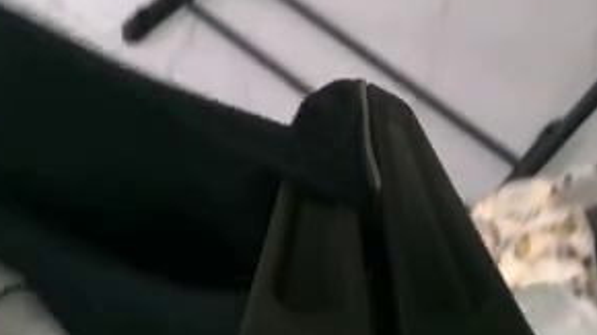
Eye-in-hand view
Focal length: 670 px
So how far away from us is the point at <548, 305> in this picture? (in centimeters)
69.9 cm.
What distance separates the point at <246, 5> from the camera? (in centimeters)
132.4 cm.
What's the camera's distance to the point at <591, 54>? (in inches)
53.7 in.
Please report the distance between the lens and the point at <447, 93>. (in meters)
1.288 m.
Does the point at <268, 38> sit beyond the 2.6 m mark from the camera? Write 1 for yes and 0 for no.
0
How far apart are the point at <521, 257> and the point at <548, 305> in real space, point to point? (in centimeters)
8.3 cm.
